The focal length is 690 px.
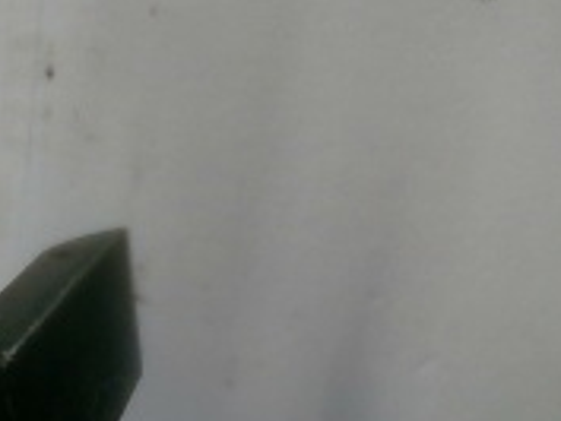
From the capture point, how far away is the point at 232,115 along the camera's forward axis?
217 millimetres

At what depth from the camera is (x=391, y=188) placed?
21.1cm

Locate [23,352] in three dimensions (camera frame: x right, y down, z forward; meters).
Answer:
(-0.026, 0.015, 0.072)

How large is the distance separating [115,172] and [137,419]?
0.081m

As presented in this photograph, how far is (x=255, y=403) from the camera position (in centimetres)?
22.0

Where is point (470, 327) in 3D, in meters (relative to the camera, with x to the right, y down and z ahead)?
(0.059, 0.037, 0.209)

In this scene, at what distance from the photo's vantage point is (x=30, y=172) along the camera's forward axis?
0.228m

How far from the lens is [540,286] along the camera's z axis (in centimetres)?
20.6

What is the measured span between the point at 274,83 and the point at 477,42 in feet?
0.204

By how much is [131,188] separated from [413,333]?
101 mm

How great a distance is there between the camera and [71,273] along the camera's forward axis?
0.087 metres

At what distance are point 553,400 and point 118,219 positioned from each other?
148 millimetres

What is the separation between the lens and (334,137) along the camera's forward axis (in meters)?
0.213

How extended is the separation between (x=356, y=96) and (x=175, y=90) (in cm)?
5.7

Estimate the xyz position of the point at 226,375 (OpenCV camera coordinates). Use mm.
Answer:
(-17, 54, 221)

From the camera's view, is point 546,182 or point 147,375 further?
point 147,375

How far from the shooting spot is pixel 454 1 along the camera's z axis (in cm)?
20.7

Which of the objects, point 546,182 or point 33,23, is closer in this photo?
point 546,182

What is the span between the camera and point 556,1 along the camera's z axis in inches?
7.97
